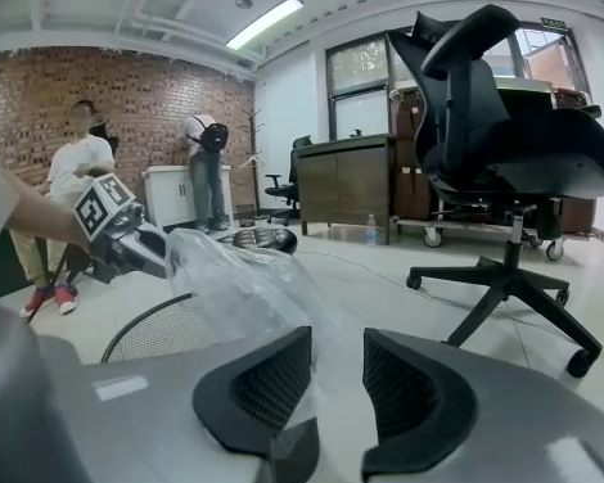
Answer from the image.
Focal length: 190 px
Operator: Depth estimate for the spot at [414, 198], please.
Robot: 1102 millimeters
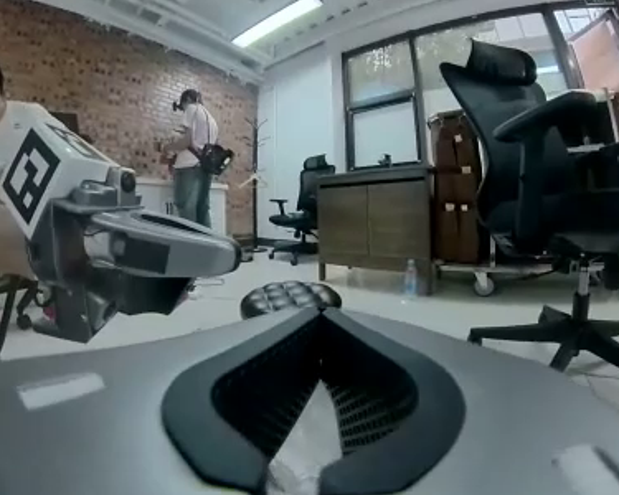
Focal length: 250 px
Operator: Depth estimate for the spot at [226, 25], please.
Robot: 2304 millimeters
